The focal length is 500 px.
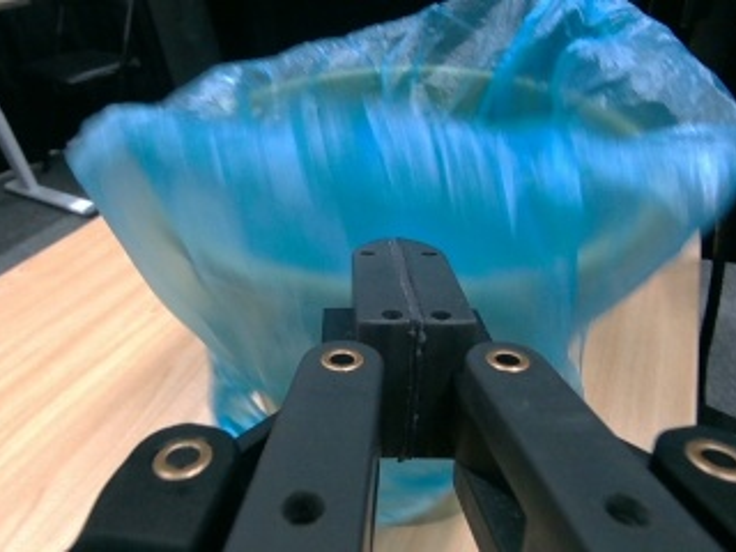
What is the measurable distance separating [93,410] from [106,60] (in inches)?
74.82

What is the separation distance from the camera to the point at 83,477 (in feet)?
1.024

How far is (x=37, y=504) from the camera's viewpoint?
298 mm

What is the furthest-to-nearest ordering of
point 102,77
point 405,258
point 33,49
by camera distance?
point 33,49
point 102,77
point 405,258

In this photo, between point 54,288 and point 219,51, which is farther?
point 219,51

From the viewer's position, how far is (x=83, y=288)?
461mm

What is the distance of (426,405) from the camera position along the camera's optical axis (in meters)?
0.089

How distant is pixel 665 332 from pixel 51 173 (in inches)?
93.64

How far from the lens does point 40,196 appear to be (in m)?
1.889

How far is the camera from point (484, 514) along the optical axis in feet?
0.246

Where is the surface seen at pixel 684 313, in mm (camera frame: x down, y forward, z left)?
(31, 417, -261)

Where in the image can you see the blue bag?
(408,162)

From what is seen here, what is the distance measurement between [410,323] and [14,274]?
530 millimetres

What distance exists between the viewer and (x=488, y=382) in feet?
0.239

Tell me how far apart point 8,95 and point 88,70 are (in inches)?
18.58

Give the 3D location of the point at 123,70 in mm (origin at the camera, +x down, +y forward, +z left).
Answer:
(-765, 1821, 911)

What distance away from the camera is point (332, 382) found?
0.233 ft

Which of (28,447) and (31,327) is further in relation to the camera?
(31,327)
